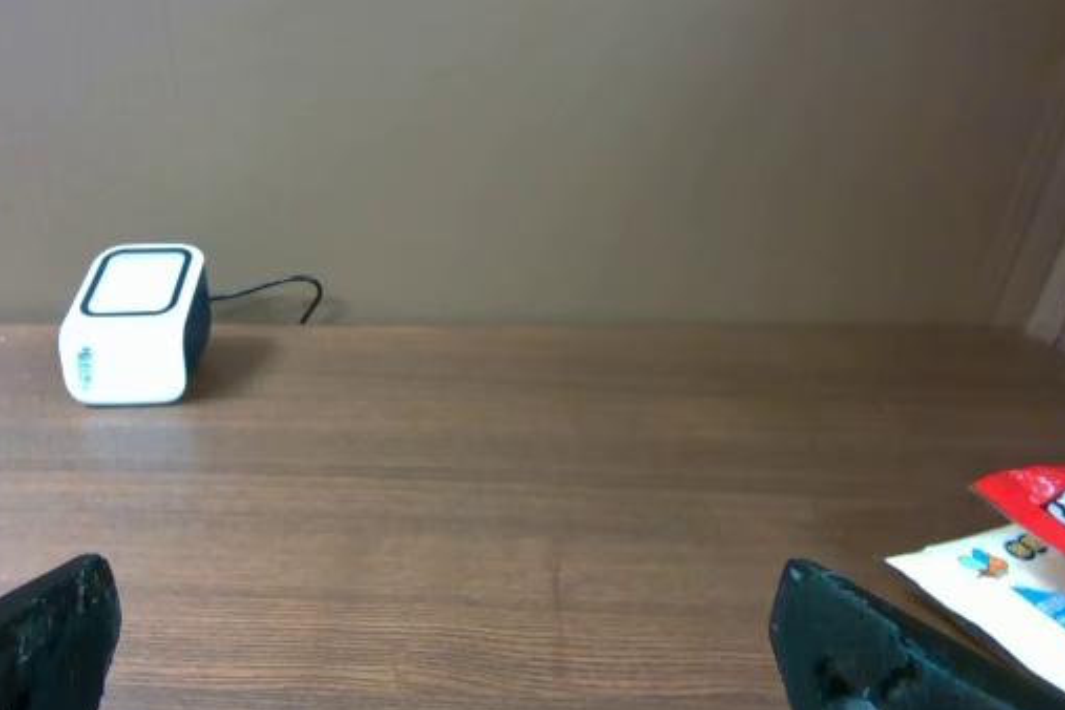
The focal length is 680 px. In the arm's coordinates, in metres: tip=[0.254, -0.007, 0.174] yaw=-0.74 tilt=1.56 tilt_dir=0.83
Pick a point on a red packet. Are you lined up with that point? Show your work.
Red packet: pixel (1061, 498)
Where the gripper would land if it went straight down: below the picture
Offset right in the picture ≈ 0.258 m
Offset up in the picture ≈ 0.160 m
Picture right, in the arm's axes = (cos(yaw), sin(yaw)) = (cos(-0.74), sin(-0.74)) = (0.738, -0.674)
Picture up, in the arm's axes = (-sin(yaw), cos(yaw)) = (0.674, 0.738)
Move = offset right · picture right + offset up · picture up = 0.258 · (0.738, -0.674) + 0.160 · (0.674, 0.738) = (0.298, -0.056) m
Target = tip + move = (0.254, -0.007) + (0.298, -0.056) = (0.552, -0.063) m
Distance to move = √(0.298² + (-0.056)²) = 0.303 m
Lined up (within 0.02 m)? 0.303 ≥ 0.02, so no
